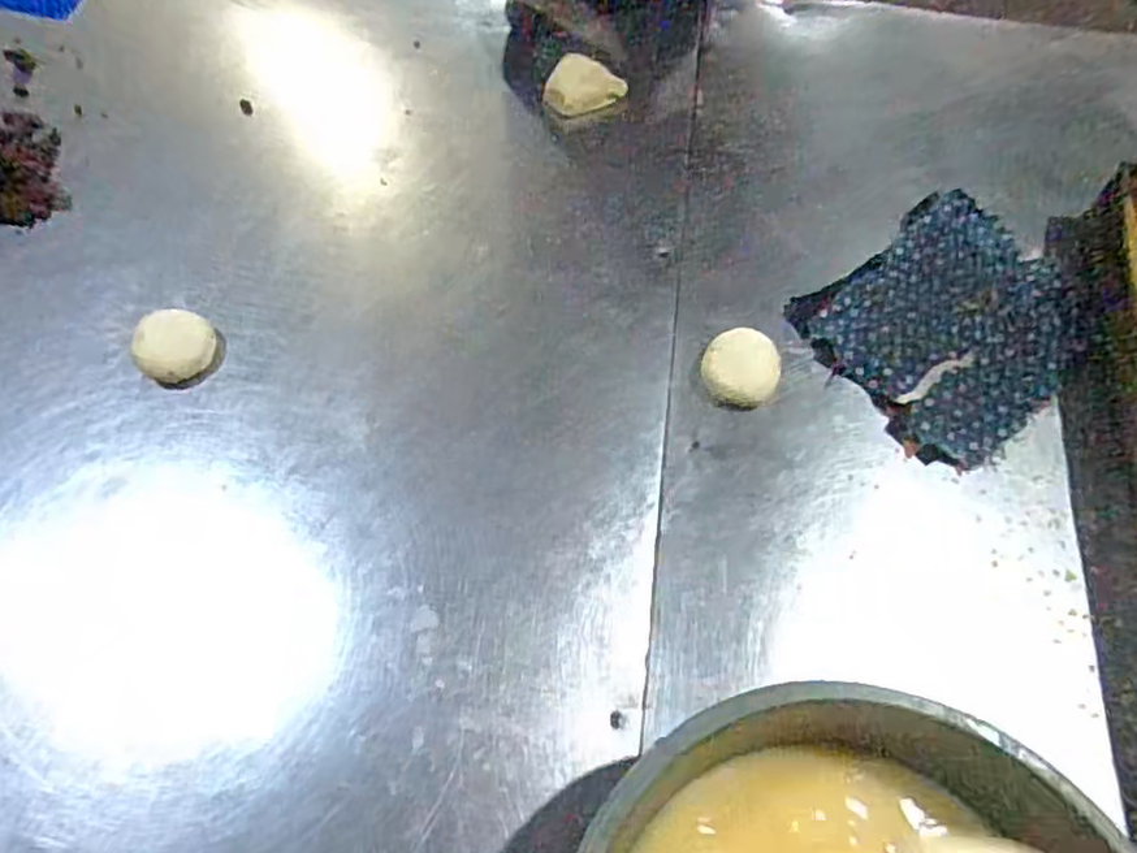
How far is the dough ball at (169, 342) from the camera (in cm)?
66.7
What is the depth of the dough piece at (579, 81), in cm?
80.6
